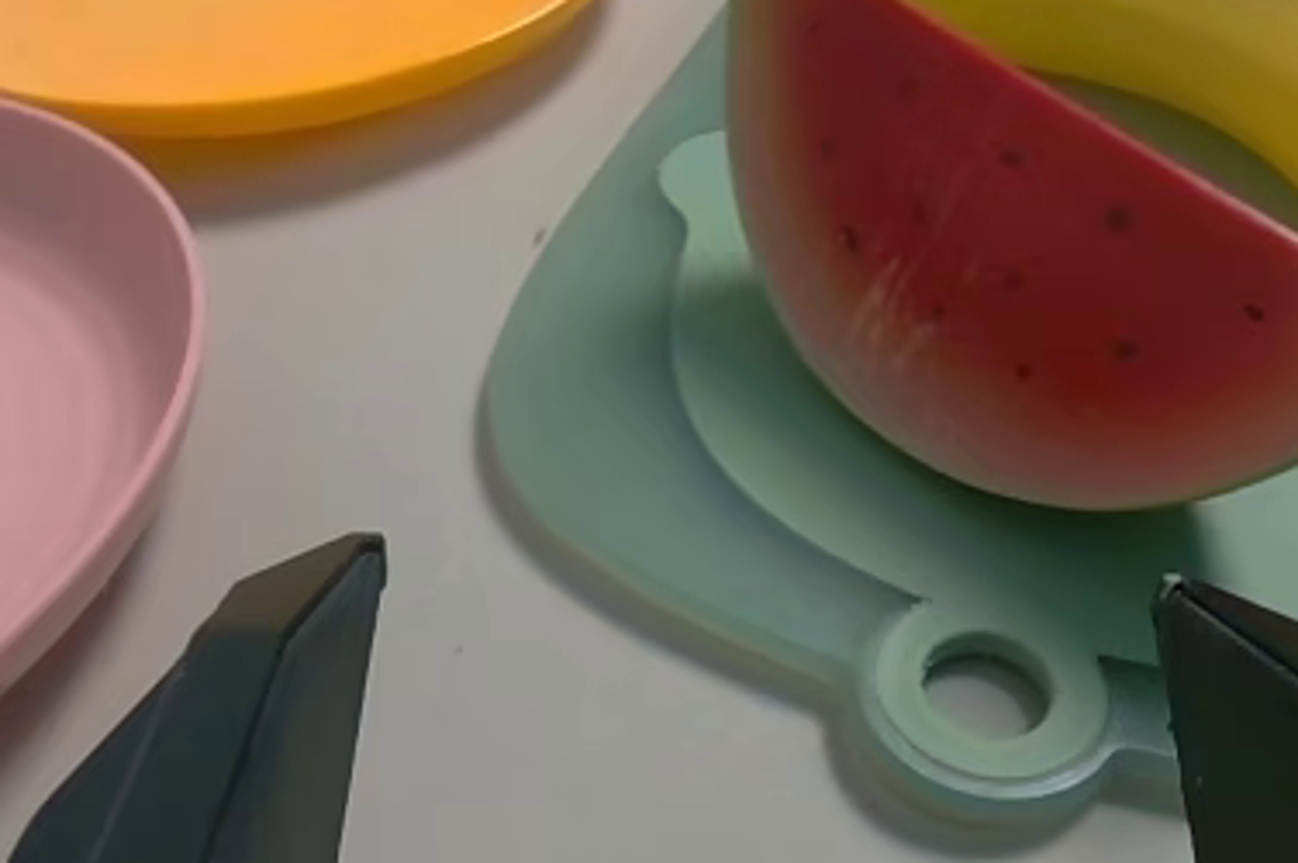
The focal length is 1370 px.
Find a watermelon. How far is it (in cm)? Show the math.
Location: (1044, 305)
Edges: (910, 450), (1106, 121)
Apparent size = sqrt((1106 - 910)**2 + (450 - 121)**2) = 383 px
Physical size ~ 6.2 cm
Distance = focal length * physical size / apparent size = 1370 * 6.2 / 383 = 22.2 cm
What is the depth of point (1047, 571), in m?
0.224
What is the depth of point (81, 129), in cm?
27.5
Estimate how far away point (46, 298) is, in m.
0.276
